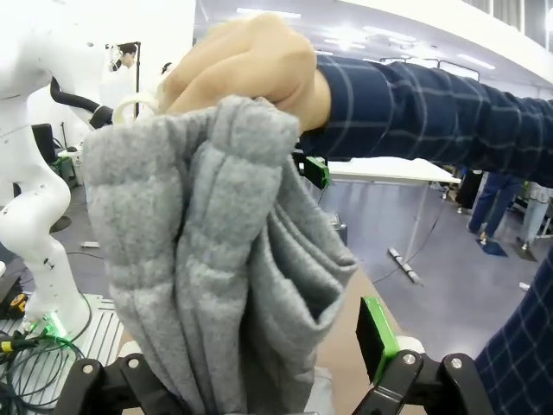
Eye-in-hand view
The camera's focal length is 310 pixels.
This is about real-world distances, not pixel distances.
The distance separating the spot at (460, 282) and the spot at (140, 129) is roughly 9 ft.
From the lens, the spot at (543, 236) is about 10 ft away.
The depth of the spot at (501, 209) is 9 ft.
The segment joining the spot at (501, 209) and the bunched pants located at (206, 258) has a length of 12 ft.
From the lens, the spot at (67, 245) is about 8 ft away.
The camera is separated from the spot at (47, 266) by 2 ft.
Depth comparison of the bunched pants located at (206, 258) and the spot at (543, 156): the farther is the spot at (543, 156).
